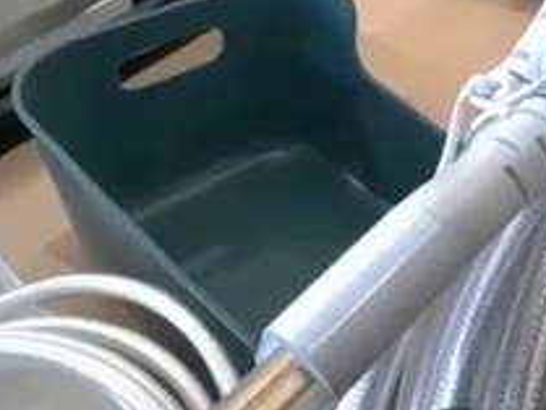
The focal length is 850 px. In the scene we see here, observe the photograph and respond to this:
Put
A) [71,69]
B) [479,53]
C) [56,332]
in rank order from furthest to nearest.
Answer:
[479,53]
[71,69]
[56,332]

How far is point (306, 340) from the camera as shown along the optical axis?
8.9 cm

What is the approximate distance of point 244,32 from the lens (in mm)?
362

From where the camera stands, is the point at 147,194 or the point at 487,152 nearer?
the point at 487,152

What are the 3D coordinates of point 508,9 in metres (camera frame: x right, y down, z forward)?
(0.143, -0.119, 0.512)

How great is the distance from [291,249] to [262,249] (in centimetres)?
1.2

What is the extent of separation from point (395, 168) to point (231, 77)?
78 mm

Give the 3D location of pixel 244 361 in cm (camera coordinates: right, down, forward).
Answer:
(-0.7, 4.3, 23.5)

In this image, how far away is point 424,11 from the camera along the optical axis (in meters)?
0.506

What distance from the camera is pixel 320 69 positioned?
0.377 meters

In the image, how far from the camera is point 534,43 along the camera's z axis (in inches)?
4.41

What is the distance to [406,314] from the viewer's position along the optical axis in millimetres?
93

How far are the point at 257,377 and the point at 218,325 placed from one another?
0.495 ft

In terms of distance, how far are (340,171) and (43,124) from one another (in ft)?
0.432

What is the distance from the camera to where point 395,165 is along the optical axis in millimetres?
366

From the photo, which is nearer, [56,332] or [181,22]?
[56,332]

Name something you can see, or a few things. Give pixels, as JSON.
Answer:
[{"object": "coil", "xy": [544, 387]}]

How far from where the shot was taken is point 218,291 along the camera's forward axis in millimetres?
337
